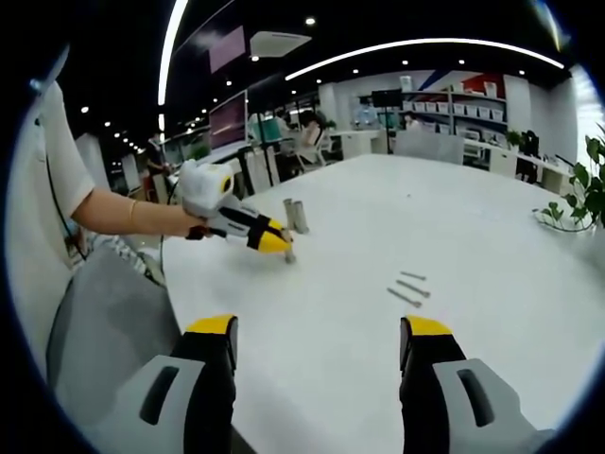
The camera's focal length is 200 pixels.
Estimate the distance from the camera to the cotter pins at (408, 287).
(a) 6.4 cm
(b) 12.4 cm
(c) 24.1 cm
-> (c) 24.1 cm
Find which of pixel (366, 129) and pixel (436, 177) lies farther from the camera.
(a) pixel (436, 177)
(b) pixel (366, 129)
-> (b) pixel (366, 129)
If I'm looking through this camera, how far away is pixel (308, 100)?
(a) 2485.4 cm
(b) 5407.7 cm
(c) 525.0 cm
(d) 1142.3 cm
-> (c) 525.0 cm
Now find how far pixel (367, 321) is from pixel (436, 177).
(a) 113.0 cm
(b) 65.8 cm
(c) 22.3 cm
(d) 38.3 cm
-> (b) 65.8 cm
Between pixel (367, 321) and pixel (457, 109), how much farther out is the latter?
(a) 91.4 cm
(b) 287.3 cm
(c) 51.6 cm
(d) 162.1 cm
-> (b) 287.3 cm
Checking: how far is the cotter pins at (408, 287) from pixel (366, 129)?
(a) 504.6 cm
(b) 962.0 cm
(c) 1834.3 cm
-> (a) 504.6 cm
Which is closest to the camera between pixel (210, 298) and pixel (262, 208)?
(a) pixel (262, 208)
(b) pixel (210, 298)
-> (b) pixel (210, 298)
